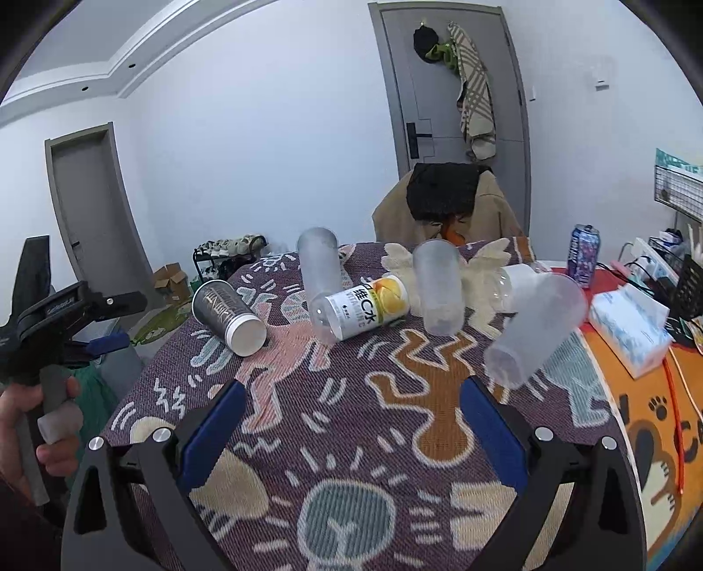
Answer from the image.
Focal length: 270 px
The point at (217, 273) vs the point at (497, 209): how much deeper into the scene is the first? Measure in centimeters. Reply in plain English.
About 124.5 cm further away.
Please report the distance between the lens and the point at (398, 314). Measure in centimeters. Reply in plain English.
Close to 37.0 cm.
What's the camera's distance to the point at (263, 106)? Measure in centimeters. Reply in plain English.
Approximately 142.9 cm.
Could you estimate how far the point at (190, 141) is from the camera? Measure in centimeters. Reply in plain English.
Its depth is about 159.8 cm.
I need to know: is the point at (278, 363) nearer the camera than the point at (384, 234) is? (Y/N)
Y.
